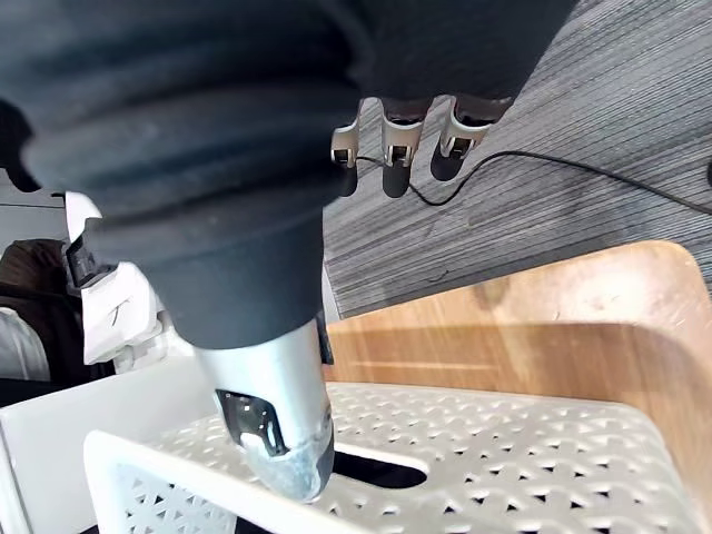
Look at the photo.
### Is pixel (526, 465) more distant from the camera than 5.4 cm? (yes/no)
yes

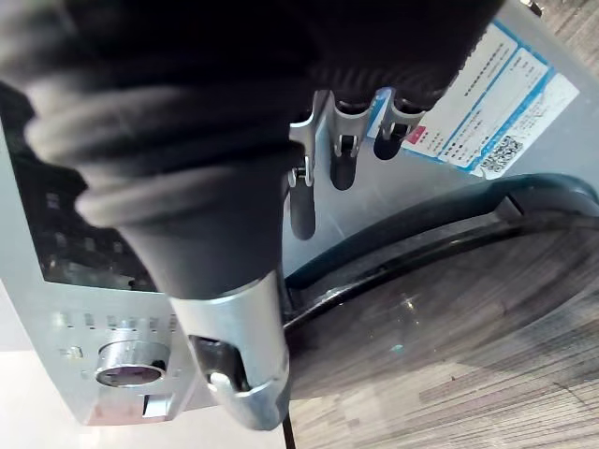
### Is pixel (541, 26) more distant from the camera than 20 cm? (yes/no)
no

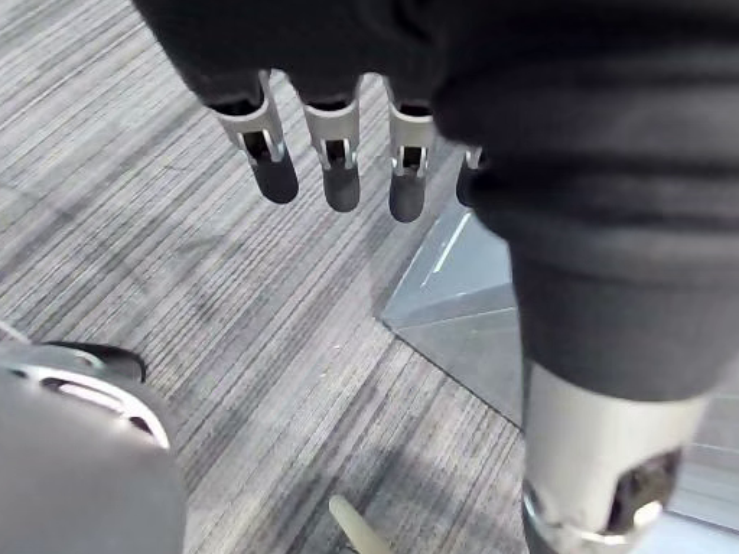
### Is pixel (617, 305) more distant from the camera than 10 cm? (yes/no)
no

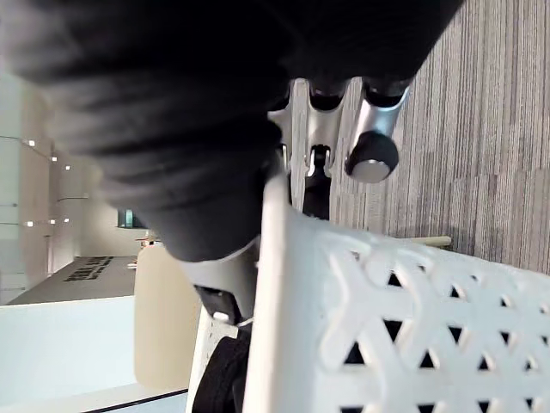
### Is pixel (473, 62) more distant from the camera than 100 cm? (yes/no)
no

